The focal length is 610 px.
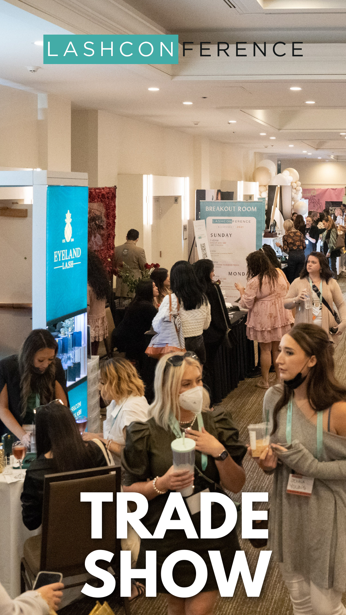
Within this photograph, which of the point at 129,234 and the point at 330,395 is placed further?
the point at 129,234

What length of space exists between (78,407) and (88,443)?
166 cm

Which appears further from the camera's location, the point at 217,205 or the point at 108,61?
the point at 217,205

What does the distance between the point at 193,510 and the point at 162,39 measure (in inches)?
145

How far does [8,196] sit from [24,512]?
10.0 feet

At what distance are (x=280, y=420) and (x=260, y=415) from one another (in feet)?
11.7

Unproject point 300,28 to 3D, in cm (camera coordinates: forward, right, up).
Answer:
(521, 109, 238)

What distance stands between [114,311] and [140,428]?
5349 millimetres

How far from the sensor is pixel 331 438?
80.2 inches

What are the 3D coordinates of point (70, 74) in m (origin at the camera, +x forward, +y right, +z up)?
(5.05, -0.85, 1.92)

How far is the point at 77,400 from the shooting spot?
426 centimetres

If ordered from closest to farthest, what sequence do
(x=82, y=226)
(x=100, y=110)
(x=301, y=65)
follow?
(x=82, y=226), (x=301, y=65), (x=100, y=110)

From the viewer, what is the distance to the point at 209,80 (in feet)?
17.8

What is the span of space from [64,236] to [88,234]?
11.2 feet

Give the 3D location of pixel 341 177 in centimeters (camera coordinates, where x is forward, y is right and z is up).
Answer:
(2191, 606, 467)

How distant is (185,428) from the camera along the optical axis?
1986 mm

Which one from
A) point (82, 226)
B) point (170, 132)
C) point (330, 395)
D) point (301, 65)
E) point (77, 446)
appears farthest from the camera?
point (170, 132)

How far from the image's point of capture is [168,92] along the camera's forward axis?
20.0 ft

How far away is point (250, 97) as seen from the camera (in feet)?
21.5

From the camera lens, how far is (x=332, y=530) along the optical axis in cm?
204

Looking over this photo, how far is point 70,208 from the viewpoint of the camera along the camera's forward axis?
3.93 m

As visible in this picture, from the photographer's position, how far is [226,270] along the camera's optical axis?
779 cm

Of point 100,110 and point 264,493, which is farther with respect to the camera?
point 100,110
